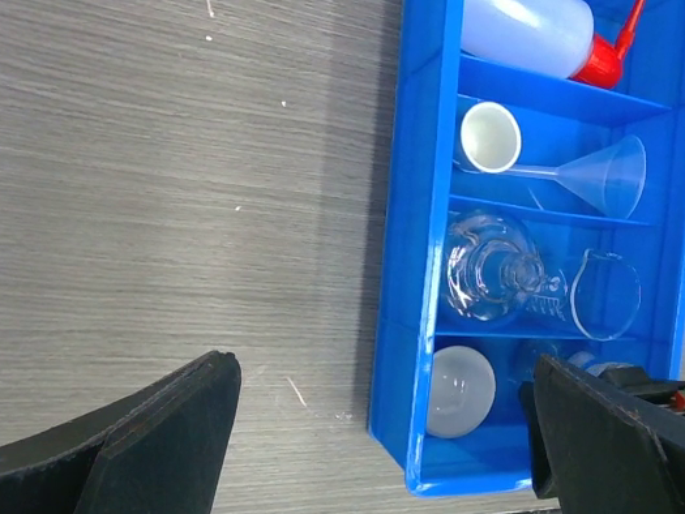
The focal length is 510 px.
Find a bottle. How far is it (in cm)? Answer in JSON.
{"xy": [492, 264], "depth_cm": 31.8}
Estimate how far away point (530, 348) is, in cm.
39.9
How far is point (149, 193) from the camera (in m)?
0.302
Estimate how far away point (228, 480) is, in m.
0.334
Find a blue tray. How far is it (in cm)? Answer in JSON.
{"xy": [660, 102], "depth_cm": 36.3}
